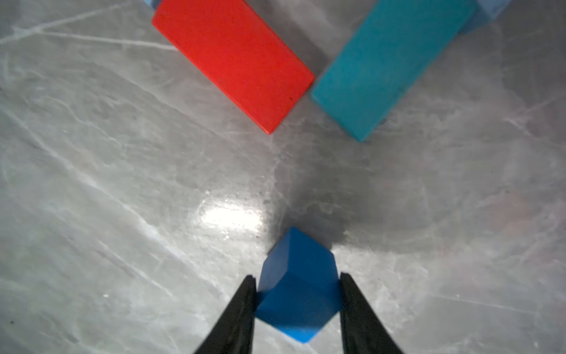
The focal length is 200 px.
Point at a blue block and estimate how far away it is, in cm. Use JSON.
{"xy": [298, 260], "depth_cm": 8.6}
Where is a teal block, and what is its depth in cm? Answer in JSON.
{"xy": [389, 61], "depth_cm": 7.8}
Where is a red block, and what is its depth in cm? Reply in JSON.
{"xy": [233, 61], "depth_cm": 7.9}
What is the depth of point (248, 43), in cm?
7.7
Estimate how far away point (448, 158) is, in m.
0.098
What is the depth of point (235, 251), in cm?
11.7
